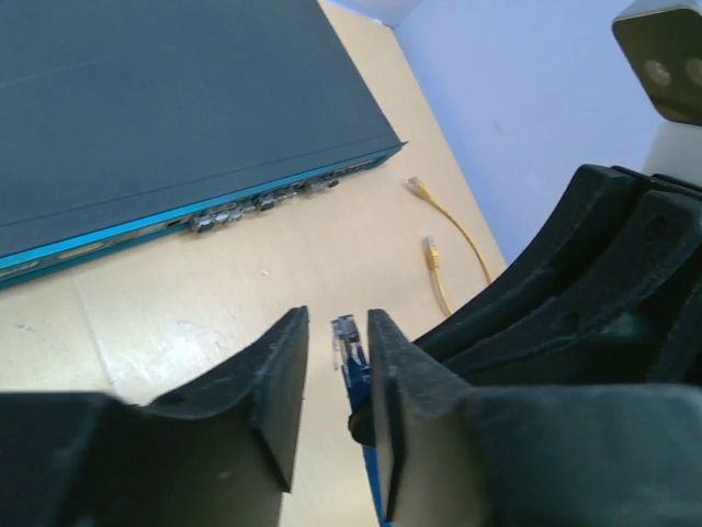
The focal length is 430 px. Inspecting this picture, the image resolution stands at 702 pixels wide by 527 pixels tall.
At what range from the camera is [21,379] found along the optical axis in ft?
0.733

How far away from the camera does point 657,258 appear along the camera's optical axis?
0.106 metres

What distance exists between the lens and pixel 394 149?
508mm

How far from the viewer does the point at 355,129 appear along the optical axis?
1.512ft

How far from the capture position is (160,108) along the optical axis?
29.8cm

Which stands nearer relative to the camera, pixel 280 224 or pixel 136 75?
pixel 136 75

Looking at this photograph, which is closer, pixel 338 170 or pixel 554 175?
pixel 338 170

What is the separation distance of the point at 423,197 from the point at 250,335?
1.144ft

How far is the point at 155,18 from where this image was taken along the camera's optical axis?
1.077 feet

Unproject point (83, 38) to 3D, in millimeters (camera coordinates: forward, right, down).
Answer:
(278, -177, -151)

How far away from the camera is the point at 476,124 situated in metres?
0.715

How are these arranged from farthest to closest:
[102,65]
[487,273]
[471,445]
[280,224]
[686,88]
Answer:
1. [487,273]
2. [280,224]
3. [102,65]
4. [686,88]
5. [471,445]

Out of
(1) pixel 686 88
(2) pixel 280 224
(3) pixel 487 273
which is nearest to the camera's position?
(1) pixel 686 88

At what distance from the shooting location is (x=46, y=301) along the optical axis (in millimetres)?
244

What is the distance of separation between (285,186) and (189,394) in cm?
30.6

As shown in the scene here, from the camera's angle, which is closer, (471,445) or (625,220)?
(471,445)

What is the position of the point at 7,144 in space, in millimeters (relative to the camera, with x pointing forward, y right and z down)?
(223, -182, -66)

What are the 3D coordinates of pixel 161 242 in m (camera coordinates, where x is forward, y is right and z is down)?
(0.306, -0.138, -0.020)

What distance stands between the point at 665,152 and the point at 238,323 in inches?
10.86

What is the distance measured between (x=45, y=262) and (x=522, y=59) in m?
0.679

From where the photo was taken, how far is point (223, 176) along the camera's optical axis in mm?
314

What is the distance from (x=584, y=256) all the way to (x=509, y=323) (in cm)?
3.3

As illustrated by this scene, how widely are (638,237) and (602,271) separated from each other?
13 millimetres
